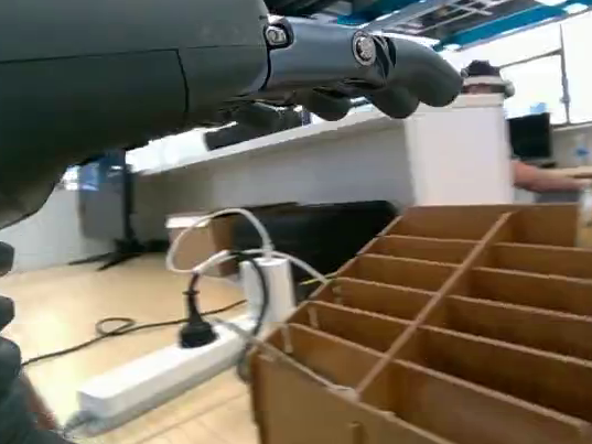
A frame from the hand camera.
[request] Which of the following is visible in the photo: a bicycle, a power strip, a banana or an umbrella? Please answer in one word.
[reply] Strip
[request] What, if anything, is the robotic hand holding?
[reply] Nothing
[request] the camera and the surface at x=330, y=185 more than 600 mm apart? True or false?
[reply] true
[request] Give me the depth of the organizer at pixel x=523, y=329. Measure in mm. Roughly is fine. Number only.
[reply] 224
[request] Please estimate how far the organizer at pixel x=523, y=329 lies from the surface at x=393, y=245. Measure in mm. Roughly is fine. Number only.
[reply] 144
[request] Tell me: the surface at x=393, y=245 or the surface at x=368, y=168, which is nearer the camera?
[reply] surface at x=393, y=245
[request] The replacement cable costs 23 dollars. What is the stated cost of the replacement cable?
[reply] 23 dollars
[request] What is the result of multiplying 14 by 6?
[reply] 84
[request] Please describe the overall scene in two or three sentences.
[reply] A dark robotic hand extends across the top of the view in a bright indoor workspace. Below it are a brown divided organizer and a white power strip with plugs and cables on a light wood-toned surface. A person is partly visible in the background at the right.
